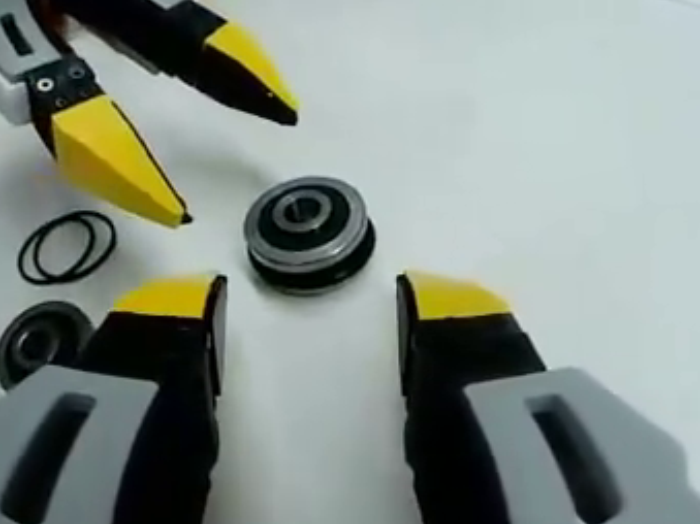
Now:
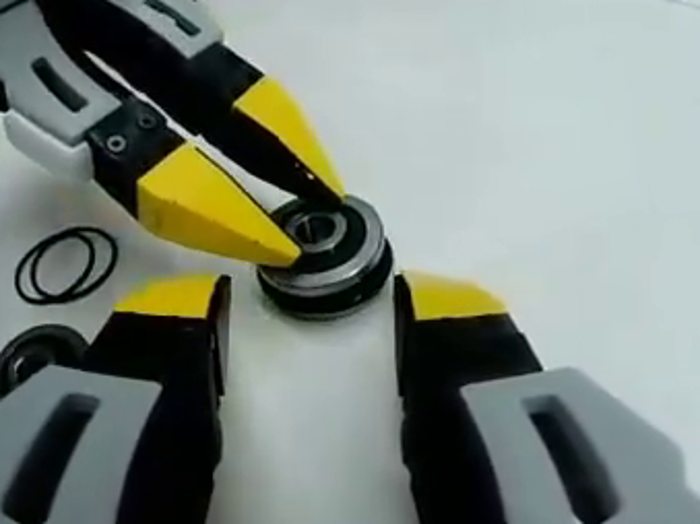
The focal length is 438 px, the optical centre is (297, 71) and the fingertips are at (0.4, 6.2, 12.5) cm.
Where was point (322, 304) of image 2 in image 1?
[307, 280]
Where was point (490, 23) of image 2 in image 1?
[480, 15]
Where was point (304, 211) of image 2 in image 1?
[292, 192]
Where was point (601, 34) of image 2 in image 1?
[590, 27]
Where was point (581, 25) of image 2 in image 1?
[569, 19]
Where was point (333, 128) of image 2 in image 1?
[323, 116]
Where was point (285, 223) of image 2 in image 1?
[274, 204]
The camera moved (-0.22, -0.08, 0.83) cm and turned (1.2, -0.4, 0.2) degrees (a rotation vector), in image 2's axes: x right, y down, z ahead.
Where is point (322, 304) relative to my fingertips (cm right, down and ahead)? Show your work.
Same point in image 1: (307, 280)
Lens distortion: too large to triangulate
Depth by eye: about 11.4 cm
Right of the camera: about 0.7 cm
Down from the camera: about 6.8 cm
From the fingertips = (right, down, depth) - fingertips = (0.7, 6.8, 11.4) - (0.4, 6.2, 12.5) = (0.3, 0.6, -1.1) cm
Between the fingers? yes
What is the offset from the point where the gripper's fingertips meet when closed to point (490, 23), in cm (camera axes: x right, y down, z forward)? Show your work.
Same point in image 1: (480, 15)
Lens distortion: too large to triangulate
Depth by eye: about 29.8 cm
Right of the camera: about 14.2 cm
Down from the camera: about -3.5 cm
From the fingertips = (right, down, depth) - fingertips = (14.2, -3.5, 29.8) - (0.4, 6.2, 12.5) = (13.8, -9.7, 17.3) cm
Between the fingers? no
